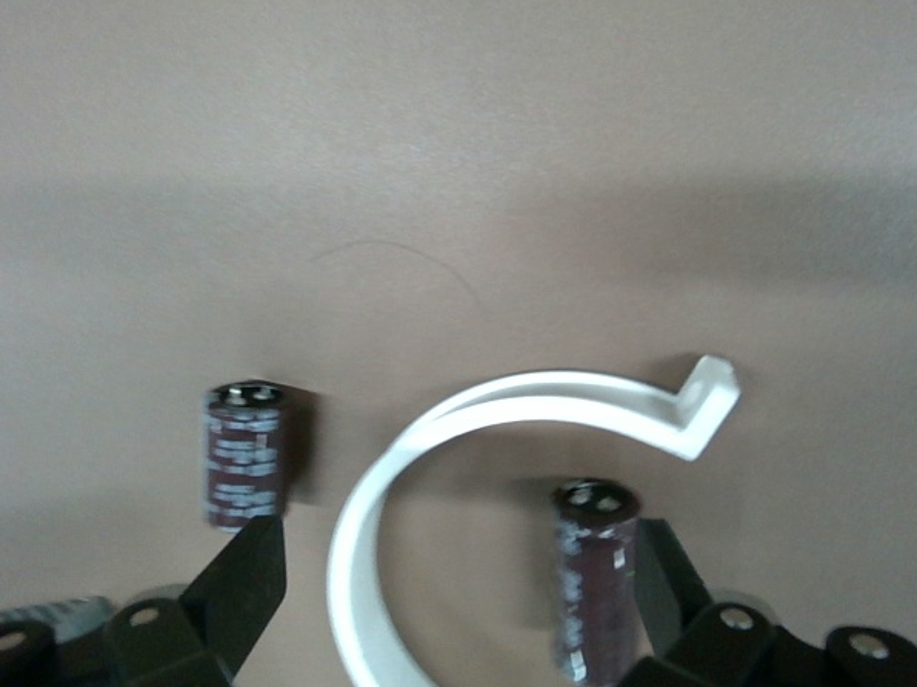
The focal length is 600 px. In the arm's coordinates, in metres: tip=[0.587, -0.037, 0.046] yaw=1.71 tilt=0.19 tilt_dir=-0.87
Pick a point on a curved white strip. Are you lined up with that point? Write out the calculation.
Curved white strip: pixel (679, 424)
Going straight down, the gripper lands at: (491, 470)
Offset right in the picture: about 0.062 m
Offset up in the picture: about 0.029 m
Picture right, in the arm's axes = (cos(yaw), sin(yaw)) = (cos(1.71), sin(1.71)) = (-0.139, 0.990)
Picture up, in the arm's axes = (-sin(yaw), cos(yaw)) = (-0.990, -0.139)
Move = offset right * picture right + offset up * picture up = 0.062 * (-0.139, 0.990) + 0.029 * (-0.990, -0.139) = (-0.037, 0.057) m
Goal = tip + move = (0.587, -0.037) + (-0.037, 0.057) = (0.550, 0.020) m
Distance to move = sqrt((-0.037)^2 + 0.057^2) = 0.068 m
Lined up (within 0.02 m)? 0.068 >= 0.02, so no
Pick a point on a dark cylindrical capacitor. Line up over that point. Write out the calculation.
Dark cylindrical capacitor: pixel (243, 411)
Going straight down, the gripper lands at: (491, 470)
Offset right in the picture: about -0.078 m
Offset up in the picture: about 0.029 m
Picture right, in the arm's axes = (cos(yaw), sin(yaw)) = (cos(1.71), sin(1.71)) = (-0.139, 0.990)
Picture up, in the arm's axes = (-sin(yaw), cos(yaw)) = (-0.990, -0.139)
Move = offset right * picture right + offset up * picture up = -0.078 * (-0.139, 0.990) + 0.029 * (-0.990, -0.139) = (-0.018, -0.081) m
Goal = tip + move = (0.587, -0.037) + (-0.018, -0.081) = (0.569, -0.118) m
Distance to move = sqrt((-0.018)^2 + (-0.081)^2) = 0.083 m
Lined up before the move (within 0.02 m)? 0.083 >= 0.02, so no
